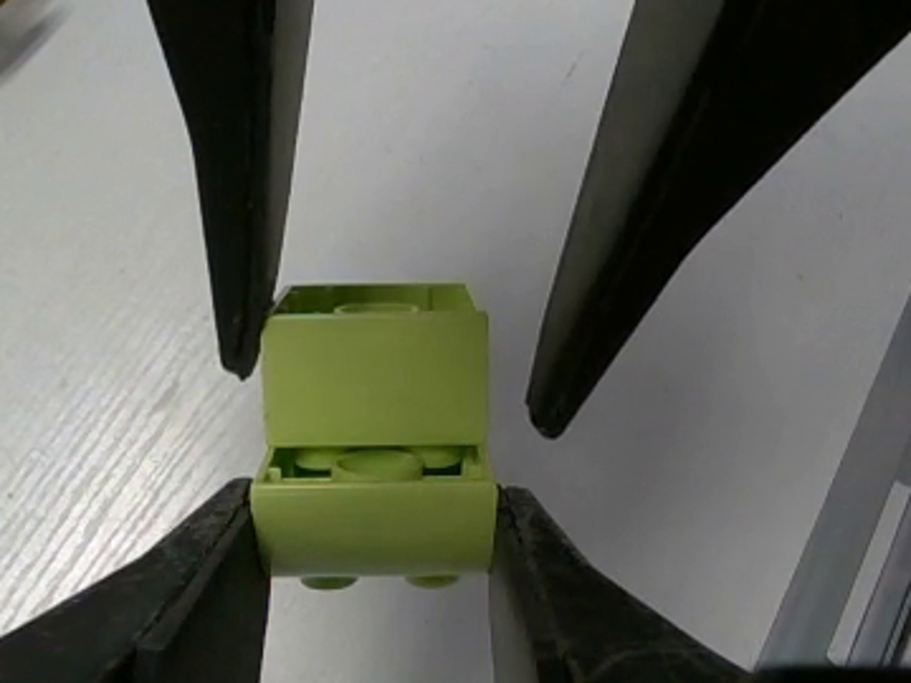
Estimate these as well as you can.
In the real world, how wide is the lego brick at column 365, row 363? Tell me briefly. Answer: Something like 3.2 cm.
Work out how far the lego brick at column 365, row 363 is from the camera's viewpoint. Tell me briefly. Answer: It's about 14.1 cm away.
